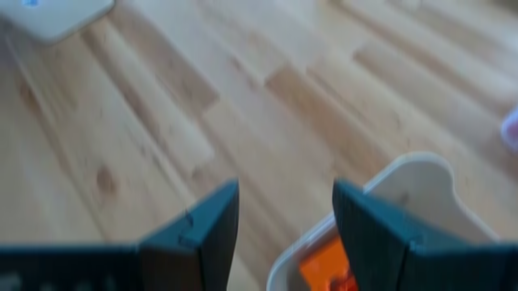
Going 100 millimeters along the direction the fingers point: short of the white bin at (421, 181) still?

no

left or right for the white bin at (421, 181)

right

